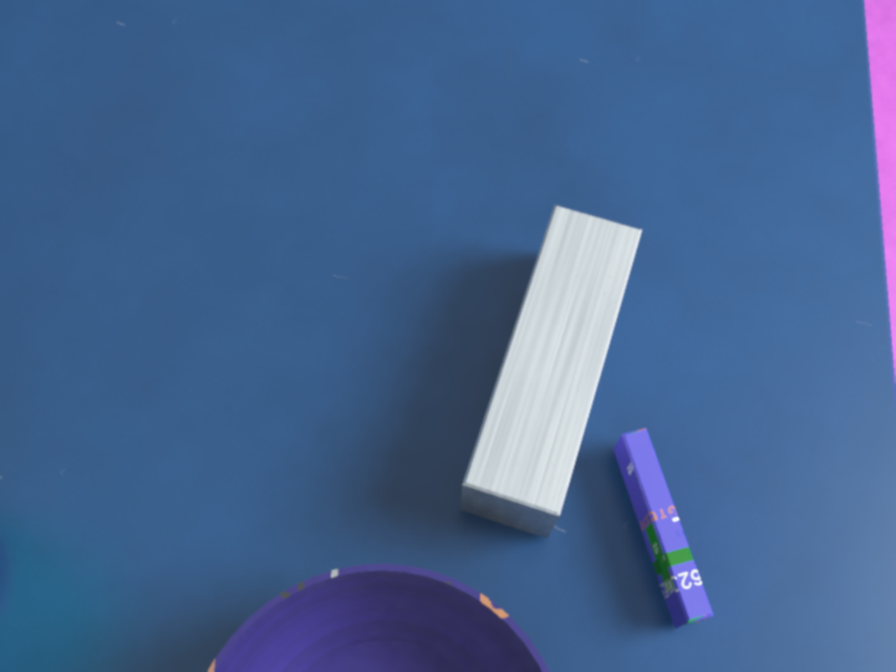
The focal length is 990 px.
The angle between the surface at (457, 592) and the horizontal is 79°.
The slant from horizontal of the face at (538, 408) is 0°.
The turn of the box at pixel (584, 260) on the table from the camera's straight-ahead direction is 18°.
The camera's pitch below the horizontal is 68°.
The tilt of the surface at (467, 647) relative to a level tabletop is 54°.
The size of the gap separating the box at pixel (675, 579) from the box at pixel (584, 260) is 1.2 cm.
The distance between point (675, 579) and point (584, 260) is 10.0 cm.
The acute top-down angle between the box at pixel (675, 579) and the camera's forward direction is 16°.
